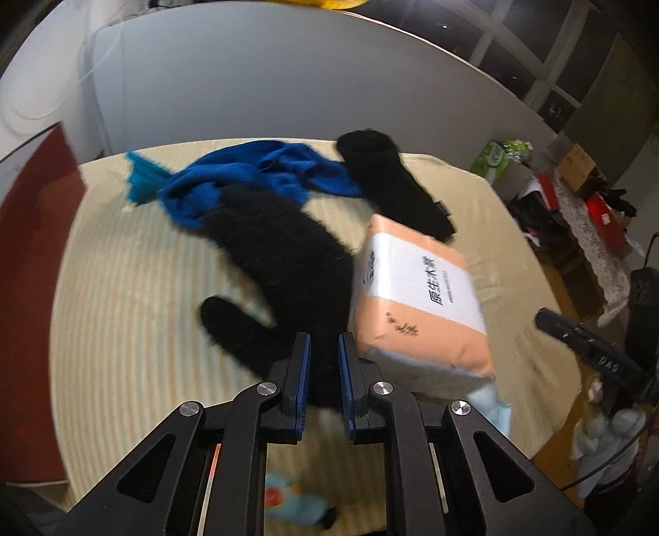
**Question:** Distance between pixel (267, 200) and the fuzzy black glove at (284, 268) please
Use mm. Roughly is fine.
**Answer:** 59

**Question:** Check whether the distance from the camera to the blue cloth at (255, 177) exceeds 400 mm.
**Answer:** No

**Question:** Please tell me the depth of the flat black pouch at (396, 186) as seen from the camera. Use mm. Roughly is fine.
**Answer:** 245

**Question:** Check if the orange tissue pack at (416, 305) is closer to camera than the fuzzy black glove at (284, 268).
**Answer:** Yes

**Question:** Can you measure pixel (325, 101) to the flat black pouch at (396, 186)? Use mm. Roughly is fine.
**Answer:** 393

